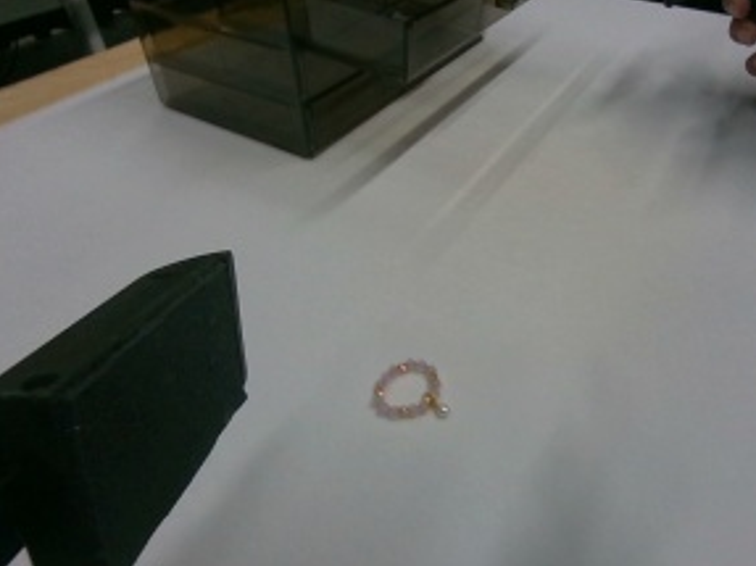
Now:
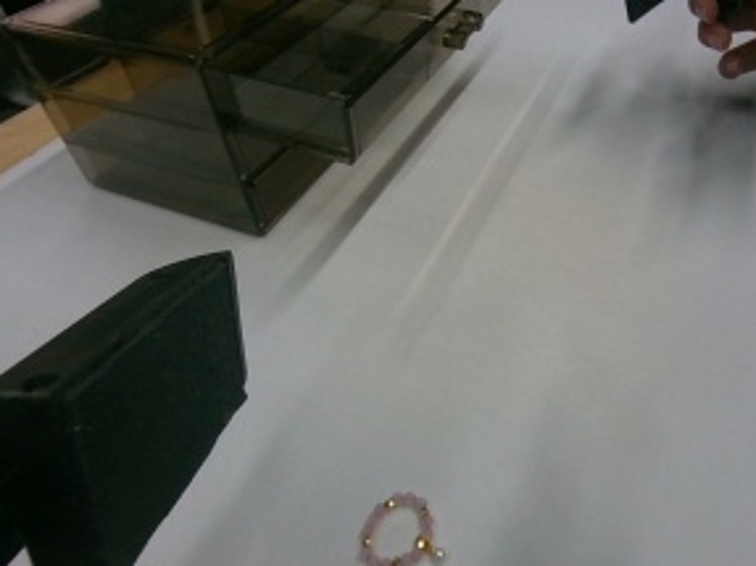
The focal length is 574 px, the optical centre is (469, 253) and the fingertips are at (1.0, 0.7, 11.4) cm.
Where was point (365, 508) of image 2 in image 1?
[380, 366]
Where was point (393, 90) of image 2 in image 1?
[447, 40]
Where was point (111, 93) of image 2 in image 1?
[199, 13]
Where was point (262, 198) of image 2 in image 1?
[316, 125]
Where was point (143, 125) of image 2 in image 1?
[222, 47]
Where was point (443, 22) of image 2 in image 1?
out of view
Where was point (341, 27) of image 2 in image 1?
out of view
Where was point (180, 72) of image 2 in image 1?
out of view
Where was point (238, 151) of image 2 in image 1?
[303, 73]
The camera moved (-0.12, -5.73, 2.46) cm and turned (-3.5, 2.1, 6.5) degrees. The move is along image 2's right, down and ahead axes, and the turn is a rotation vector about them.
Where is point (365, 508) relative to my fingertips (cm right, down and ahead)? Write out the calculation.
Same point in image 1: (380, 366)
Lens distortion: small
Corrected for the turn = (380, 366) rotated by (3.5, -2.1, -6.5) degrees = (371, 341)
Shift in y = 341 - 508 = -167 px
Pixels from centre = 341 - 253 = 88 px
Depth = (focal length * move down - pixels from centre * move ahead) / shift = (574 * (-5.73) - 88 * 2.46) / (-167) = (-3289.02 - 216.48) / (-167) = -3505.5 / (-167) = 21.0 cm
Right of the camera = (x - centre x) * depth / focal length = (365 - 469) * 21.0 / 574 = -3.8 cm
Down from the camera = (y - centre y) * depth / focal length = (508 - 253) * 21.0 / 574 = 9.3 cm
Offset = (right, down, depth) - fingertips = (-3.8, 9.3, 21.0) - (1.0, 0.7, 11.4) = (-4.8, 8.6, 9.6) cm
Is that point where the fingertips would close? no
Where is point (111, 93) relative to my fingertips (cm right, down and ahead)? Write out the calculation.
Same point in image 1: (199, 13)
Lens distortion: small
Corrected for the turn = (199, 13) rotated by (3.5, -2.1, -6.5) degrees = (136, 1)
Shift in y = 1 - 93 = -92 px
Pixels from centre = 1 - 253 = -252 px
Depth = (focal length * move down - pixels from centre * move ahead) / shift = (574 * (-5.73) - (-252) * 2.46) / (-92) = (-3289.02 - (-619.92)) / (-92) = -2669.1 / (-92) = 29.0 cm
Right of the camera ~ -18.2 cm
Down from the camera ~ -8.2 cm
Offset = (right, down, depth) - fingertips = (-18.2, -8.2, 29.0) - (1.0, 0.7, 11.4) = (-19.2, -8.9, 17.6) cm
Is that point where the fingertips would close? no
